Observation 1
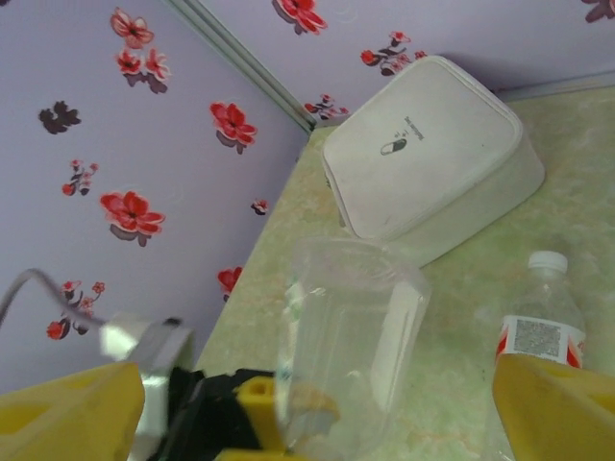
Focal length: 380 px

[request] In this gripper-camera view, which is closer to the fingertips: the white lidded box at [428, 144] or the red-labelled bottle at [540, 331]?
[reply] the red-labelled bottle
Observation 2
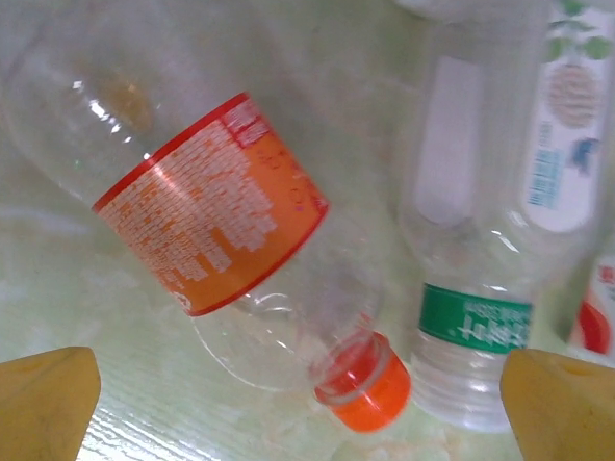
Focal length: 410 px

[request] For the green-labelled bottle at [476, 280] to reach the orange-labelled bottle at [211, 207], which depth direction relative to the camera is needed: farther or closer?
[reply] closer
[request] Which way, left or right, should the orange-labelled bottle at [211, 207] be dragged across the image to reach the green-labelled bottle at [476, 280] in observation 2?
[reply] right
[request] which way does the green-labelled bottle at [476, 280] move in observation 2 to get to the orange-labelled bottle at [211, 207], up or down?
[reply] up
